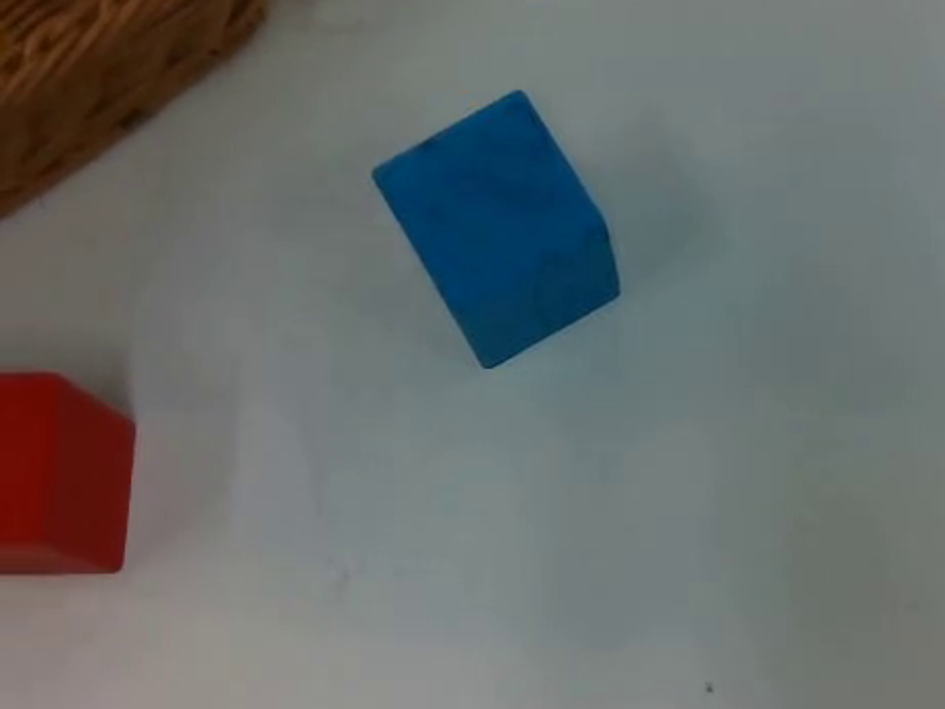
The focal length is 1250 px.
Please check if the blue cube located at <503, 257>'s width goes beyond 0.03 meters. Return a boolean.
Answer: True
